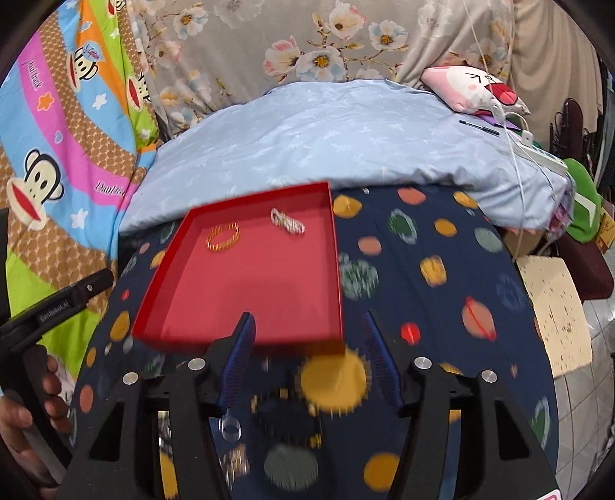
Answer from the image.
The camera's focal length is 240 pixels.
1. Is pixel (365, 419) further back in the scene than pixel (179, 79)? Return a boolean.
False
2. Measured from the camera, is pixel (321, 68) farther than pixel (190, 255)? Return a boolean.
True
3. Given pixel (363, 161) and pixel (125, 170), return the one closer to the camera.
Pixel (363, 161).
4. Not the pixel distance, the real one: how far is pixel (179, 79) from pixel (321, 68), in millimetres?
Around 670 millimeters.
5. What is the depth value of pixel (195, 129), in millimetres?
Around 826 millimeters.
